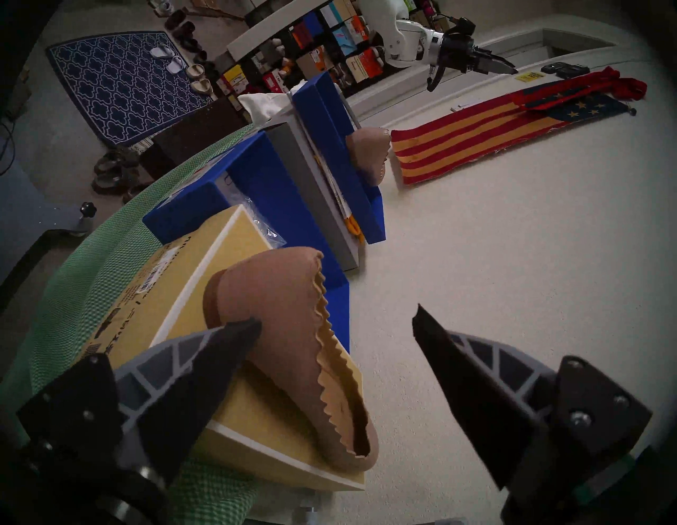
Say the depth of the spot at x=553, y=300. 34.3 cm
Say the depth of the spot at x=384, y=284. 53.2 cm
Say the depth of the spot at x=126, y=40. 115.8 cm
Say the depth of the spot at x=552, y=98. 64.9 cm
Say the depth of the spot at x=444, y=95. 118.9 cm
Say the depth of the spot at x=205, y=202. 21.3 cm
